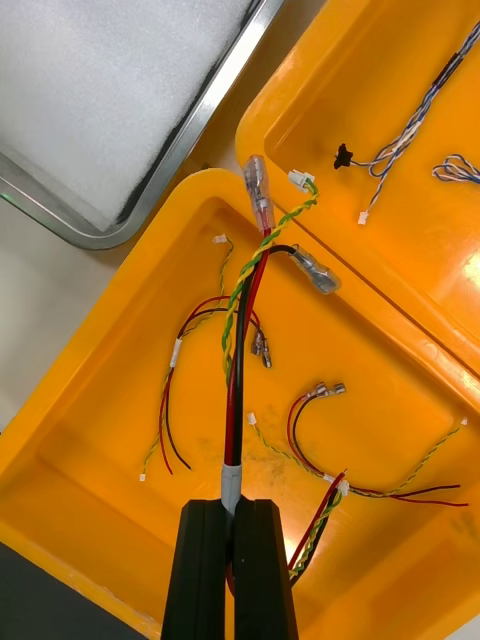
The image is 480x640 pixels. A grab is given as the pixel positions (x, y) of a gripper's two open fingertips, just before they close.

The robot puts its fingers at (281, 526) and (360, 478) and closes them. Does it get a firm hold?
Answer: Yes

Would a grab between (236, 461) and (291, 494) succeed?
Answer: No

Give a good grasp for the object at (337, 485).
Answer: [[298, 499], [341, 521]]

